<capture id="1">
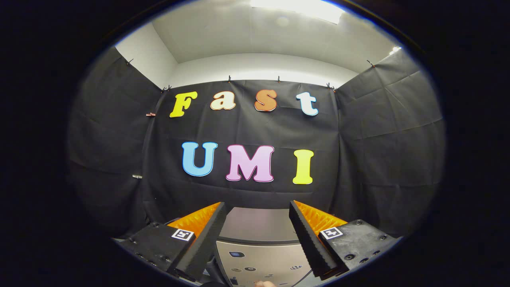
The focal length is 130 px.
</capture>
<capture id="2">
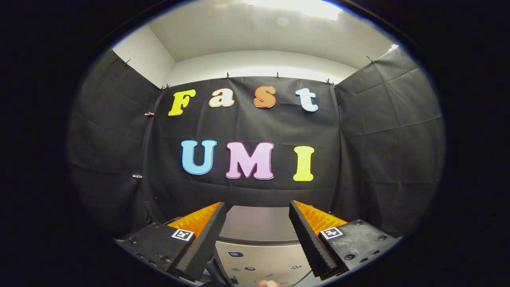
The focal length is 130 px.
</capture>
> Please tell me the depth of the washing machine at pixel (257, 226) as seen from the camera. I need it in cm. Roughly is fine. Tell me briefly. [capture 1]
The camera is 38 cm from the washing machine at pixel (257, 226).
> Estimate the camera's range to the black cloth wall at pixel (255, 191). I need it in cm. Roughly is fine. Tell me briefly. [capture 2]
89 cm.
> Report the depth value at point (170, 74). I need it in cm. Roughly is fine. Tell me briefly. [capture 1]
I'd estimate 144 cm.
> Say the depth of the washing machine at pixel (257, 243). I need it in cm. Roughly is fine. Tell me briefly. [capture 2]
Looks like 25 cm.
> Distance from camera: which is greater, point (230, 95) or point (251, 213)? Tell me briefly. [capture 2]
Point (230, 95) is the farther one.
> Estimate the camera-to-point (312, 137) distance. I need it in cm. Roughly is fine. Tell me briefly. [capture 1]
97 cm from the camera.
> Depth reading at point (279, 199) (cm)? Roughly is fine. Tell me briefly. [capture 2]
Roughly 87 cm from the viewpoint.
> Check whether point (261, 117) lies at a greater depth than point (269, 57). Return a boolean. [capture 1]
False
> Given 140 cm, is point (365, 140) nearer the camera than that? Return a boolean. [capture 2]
True
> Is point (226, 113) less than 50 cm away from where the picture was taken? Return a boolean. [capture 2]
False
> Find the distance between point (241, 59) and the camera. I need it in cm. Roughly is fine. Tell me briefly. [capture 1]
I'd estimate 145 cm.
